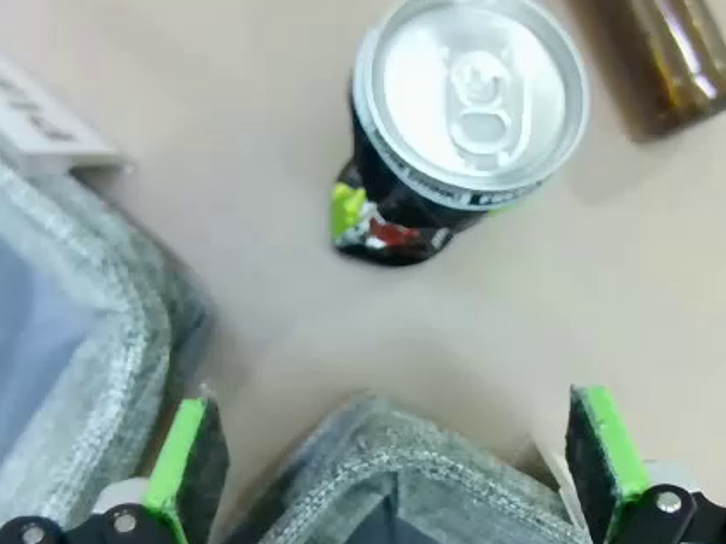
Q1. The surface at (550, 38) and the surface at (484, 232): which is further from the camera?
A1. I think the surface at (484, 232).

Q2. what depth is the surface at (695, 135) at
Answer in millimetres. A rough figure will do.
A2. Maybe 285 millimeters.

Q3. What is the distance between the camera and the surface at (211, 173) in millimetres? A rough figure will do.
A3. The depth is 256 millimeters.

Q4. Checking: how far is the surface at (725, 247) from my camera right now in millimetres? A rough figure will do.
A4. 281 millimeters.

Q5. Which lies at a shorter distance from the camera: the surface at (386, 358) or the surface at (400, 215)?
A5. The surface at (400, 215) is closer to the camera.

